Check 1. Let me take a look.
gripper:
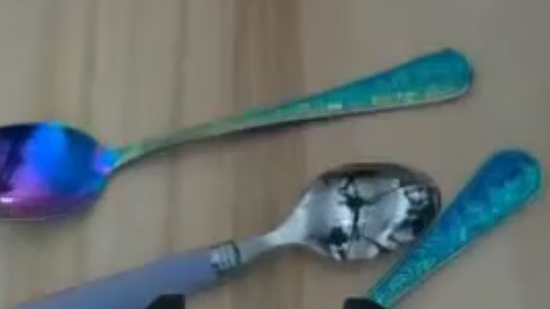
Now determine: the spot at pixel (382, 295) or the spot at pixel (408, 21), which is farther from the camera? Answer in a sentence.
Of the pair the spot at pixel (382, 295) and the spot at pixel (408, 21), the one farther out is the spot at pixel (408, 21).
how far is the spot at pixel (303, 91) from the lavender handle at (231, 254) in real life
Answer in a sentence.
Between the lavender handle at (231, 254) and the spot at pixel (303, 91), the distance is 72mm.
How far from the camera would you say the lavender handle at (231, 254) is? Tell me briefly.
The depth of the lavender handle at (231, 254) is 232mm.
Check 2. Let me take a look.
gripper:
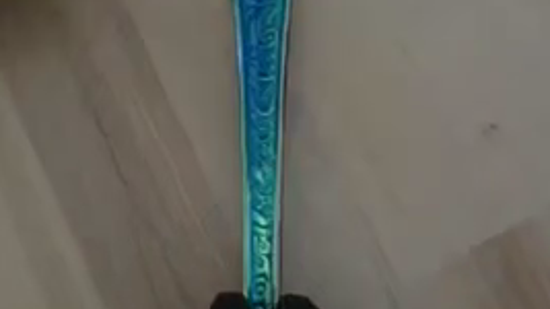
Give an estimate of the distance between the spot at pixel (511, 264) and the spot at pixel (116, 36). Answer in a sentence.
distance from the spot at pixel (511, 264) to the spot at pixel (116, 36) is roughly 67mm
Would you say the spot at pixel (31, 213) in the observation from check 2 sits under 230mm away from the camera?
Yep
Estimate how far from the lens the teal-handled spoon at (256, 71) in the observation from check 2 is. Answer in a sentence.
The teal-handled spoon at (256, 71) in the observation from check 2 is at a depth of 102mm.
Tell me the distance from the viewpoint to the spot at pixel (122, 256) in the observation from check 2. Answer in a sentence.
Measured from the camera, the spot at pixel (122, 256) in the observation from check 2 is 95mm away.
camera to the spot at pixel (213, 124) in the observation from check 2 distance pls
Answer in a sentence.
The depth of the spot at pixel (213, 124) in the observation from check 2 is 100mm.
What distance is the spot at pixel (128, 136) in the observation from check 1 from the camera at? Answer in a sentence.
Looking through the camera, the spot at pixel (128, 136) in the observation from check 1 is about 267mm away.
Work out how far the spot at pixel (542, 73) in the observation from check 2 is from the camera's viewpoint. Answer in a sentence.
In camera coordinates, the spot at pixel (542, 73) in the observation from check 2 has a depth of 107mm.
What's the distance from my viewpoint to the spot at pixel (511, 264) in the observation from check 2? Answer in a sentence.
The depth at the spot at pixel (511, 264) in the observation from check 2 is 97mm.
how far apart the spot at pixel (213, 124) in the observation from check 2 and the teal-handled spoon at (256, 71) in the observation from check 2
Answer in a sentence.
As the crow flies, the spot at pixel (213, 124) in the observation from check 2 to the teal-handled spoon at (256, 71) in the observation from check 2 is 10mm.
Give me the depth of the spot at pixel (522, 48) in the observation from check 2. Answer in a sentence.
Measured from the camera, the spot at pixel (522, 48) in the observation from check 2 is 107mm away.
